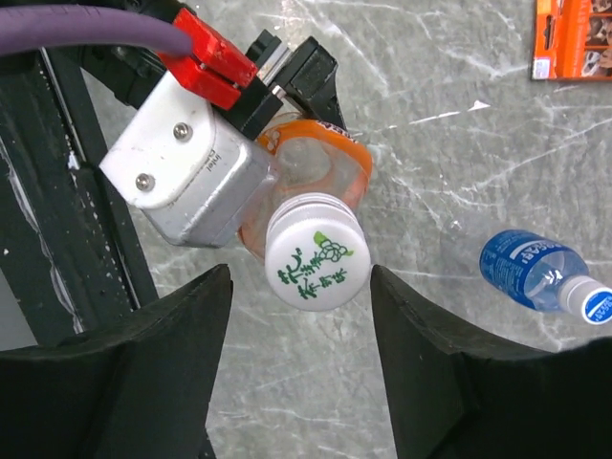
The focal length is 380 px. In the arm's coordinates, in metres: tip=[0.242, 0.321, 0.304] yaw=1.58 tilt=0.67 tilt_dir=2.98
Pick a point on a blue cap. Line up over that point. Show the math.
Blue cap: at (598, 304)
Where the gripper would land: (299, 273)
Error right in the picture ≈ 0.223 m
Error up in the picture ≈ -0.065 m
Picture right, in the arm's axes = (cos(yaw), sin(yaw)) = (cos(1.58), sin(1.58)) = (-0.009, 1.000)
Picture up, in the arm's axes = (-sin(yaw), cos(yaw)) = (-1.000, -0.009)
Move = error right × picture right + error up × picture up = 0.223 × (-0.009, 1.000) + (-0.065) × (-1.000, -0.009) = (0.063, 0.224) m
New position = tip + move = (0.242, 0.321) + (0.063, 0.224) = (0.305, 0.545) m
Distance to move = √(0.063² + 0.224²) = 0.233 m
Lined up before moving (within 0.02 m)? 0.233 ≥ 0.02, so no
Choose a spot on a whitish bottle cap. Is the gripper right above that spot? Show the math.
Whitish bottle cap: at (317, 251)
Where the gripper would land: (299, 273)
Error right in the picture ≈ 0.001 m
Error up in the picture ≈ 0.021 m
Picture right, in the arm's axes = (cos(yaw), sin(yaw)) = (cos(1.58), sin(1.58)) = (-0.009, 1.000)
Picture up, in the arm's axes = (-sin(yaw), cos(yaw)) = (-1.000, -0.009)
Move = error right × picture right + error up × picture up = 0.001 × (-0.009, 1.000) + 0.021 × (-1.000, -0.009) = (-0.021, 0.001) m
New position = tip + move = (0.242, 0.321) + (-0.021, 0.001) = (0.221, 0.322) m
Distance to move = √((-0.021)² + 0.001²) = 0.021 m
Lined up (within 0.02 m)? 0.021 ≥ 0.02, so no
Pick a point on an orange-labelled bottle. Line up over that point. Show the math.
Orange-labelled bottle: at (320, 171)
Where the gripper would land: (299, 273)
Error right in the picture ≈ 0.008 m
Error up in the picture ≈ 0.040 m
Picture right, in the arm's axes = (cos(yaw), sin(yaw)) = (cos(1.58), sin(1.58)) = (-0.009, 1.000)
Picture up, in the arm's axes = (-sin(yaw), cos(yaw)) = (-1.000, -0.009)
Move = error right × picture right + error up × picture up = 0.008 × (-0.009, 1.000) + 0.040 × (-1.000, -0.009) = (-0.040, 0.008) m
New position = tip + move = (0.242, 0.321) + (-0.040, 0.008) = (0.202, 0.329) m
Distance to move = √((-0.040)² + 0.008²) = 0.041 m
Lined up before moving (within 0.02 m)? 0.041 ≥ 0.02, so no
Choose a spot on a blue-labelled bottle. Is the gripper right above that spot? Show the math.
Blue-labelled bottle: at (531, 271)
Where the gripper would land: (299, 273)
Error right in the picture ≈ 0.203 m
Error up in the picture ≈ -0.054 m
Picture right, in the arm's axes = (cos(yaw), sin(yaw)) = (cos(1.58), sin(1.58)) = (-0.009, 1.000)
Picture up, in the arm's axes = (-sin(yaw), cos(yaw)) = (-1.000, -0.009)
Move = error right × picture right + error up × picture up = 0.203 × (-0.009, 1.000) + (-0.054) × (-1.000, -0.009) = (0.052, 0.203) m
New position = tip + move = (0.242, 0.321) + (0.052, 0.203) = (0.294, 0.524) m
Distance to move = √(0.052² + 0.203²) = 0.210 m
Lined up (within 0.02 m)? 0.210 ≥ 0.02, so no
